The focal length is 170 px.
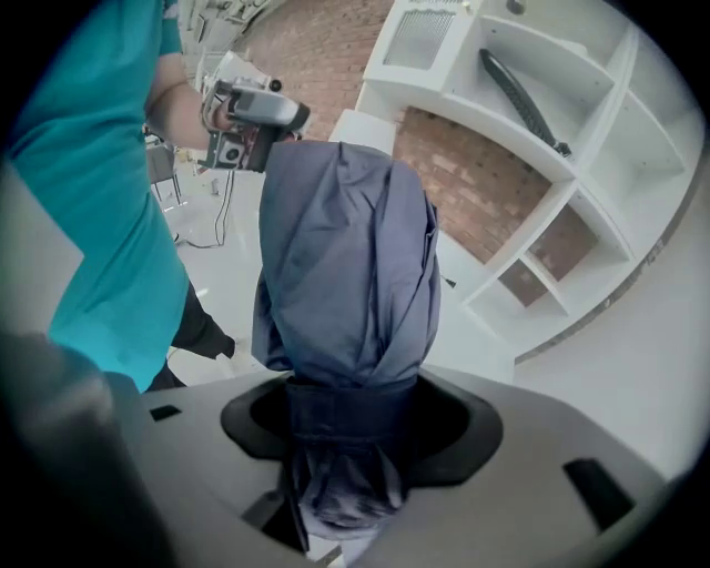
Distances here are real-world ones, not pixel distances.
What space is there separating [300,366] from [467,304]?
60.8 cm

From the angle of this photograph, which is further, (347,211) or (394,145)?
(394,145)

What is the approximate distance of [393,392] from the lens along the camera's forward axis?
77 mm

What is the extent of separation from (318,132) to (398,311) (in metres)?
1.436

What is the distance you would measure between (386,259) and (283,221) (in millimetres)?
52

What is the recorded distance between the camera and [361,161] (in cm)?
7.5

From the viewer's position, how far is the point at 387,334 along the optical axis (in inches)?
3.10

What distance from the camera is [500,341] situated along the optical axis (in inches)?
18.90

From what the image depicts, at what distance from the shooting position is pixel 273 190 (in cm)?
7.1

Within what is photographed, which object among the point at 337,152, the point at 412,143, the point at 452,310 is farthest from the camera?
the point at 412,143

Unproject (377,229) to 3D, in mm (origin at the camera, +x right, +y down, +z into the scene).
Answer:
(9, -25, 75)

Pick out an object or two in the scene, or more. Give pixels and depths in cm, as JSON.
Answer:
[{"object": "folded dark blue umbrella", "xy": [344, 250], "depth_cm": 7.5}]

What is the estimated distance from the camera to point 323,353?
7.6 cm

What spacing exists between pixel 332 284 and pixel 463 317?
0.568 metres

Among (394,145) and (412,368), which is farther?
(394,145)

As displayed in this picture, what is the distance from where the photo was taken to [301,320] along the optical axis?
76 mm

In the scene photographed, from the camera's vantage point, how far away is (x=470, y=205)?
0.614 m

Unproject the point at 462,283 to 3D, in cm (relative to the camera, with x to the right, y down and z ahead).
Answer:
(39.8, -0.2, 59.0)
